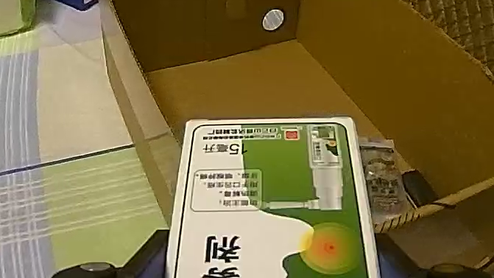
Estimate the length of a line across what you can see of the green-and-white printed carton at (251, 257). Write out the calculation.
Physical span ≈ 5.2 cm
Edge pixels: (168, 252), (377, 265)
Apparent span = √((377 - 168)² + (265 - 252)²) = 209 px
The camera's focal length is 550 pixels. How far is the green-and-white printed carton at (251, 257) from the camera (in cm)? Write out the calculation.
Depth = focal length · physical span / apparent span = 550 · 5.2 / 209 = 13.7 cm
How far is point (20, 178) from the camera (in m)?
0.42
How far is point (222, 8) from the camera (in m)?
0.53
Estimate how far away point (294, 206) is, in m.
0.15
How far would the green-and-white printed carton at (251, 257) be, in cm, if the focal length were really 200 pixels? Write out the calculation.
Depth = focal length · physical span / apparent span = 200 · 5.2 / 209 = 5.0 cm
